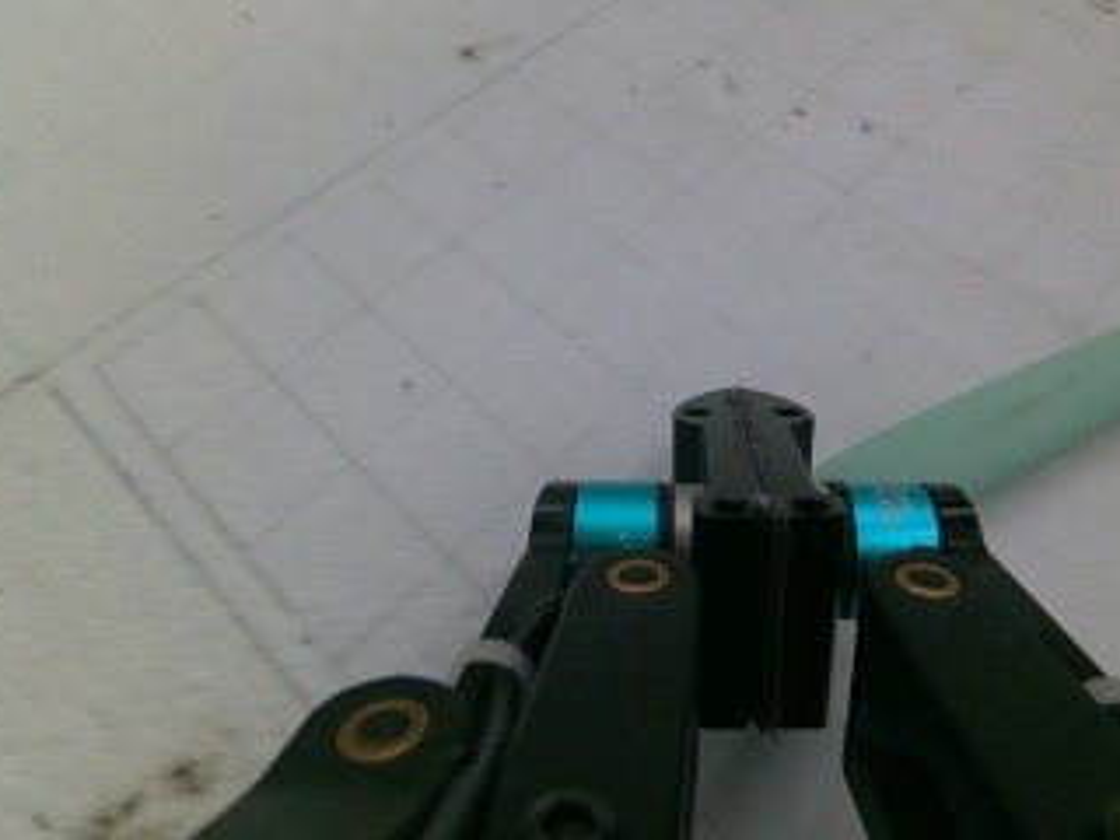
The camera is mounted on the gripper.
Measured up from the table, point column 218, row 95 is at 0.000 metres.
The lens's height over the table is 0.107 metres.
